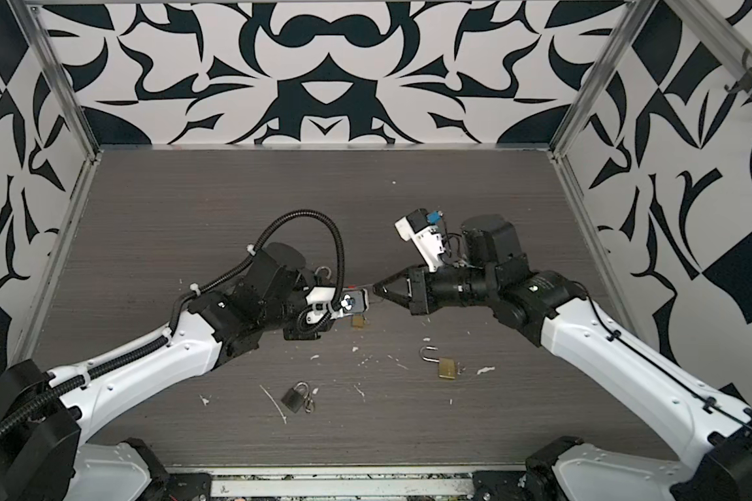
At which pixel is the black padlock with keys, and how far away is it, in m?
(298, 398), 0.850 m
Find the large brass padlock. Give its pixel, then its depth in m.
(447, 367), 0.882 m
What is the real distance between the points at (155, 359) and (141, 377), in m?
0.02
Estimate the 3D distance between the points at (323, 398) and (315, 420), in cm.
3.9
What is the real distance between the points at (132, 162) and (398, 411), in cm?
84.8
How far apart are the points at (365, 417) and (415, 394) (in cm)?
9.8
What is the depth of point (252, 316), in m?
0.63
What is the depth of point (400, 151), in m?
1.29
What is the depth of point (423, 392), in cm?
87.0
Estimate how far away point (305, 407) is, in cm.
84.8
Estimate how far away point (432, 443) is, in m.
0.81
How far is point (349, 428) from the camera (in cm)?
82.8
